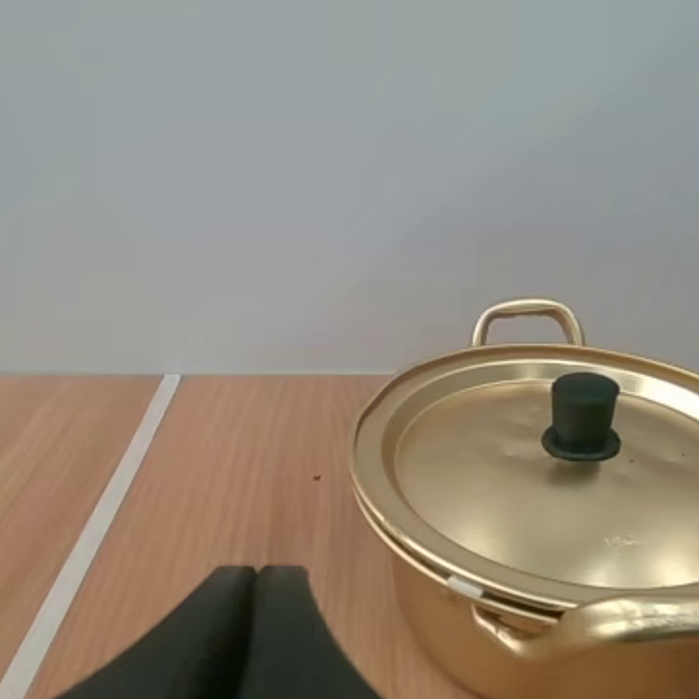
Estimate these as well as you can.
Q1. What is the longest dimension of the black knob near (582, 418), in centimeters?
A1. 3.1 cm

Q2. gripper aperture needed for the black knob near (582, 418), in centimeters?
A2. 2.1 cm

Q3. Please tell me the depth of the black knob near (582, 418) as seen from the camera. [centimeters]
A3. 26.0 cm

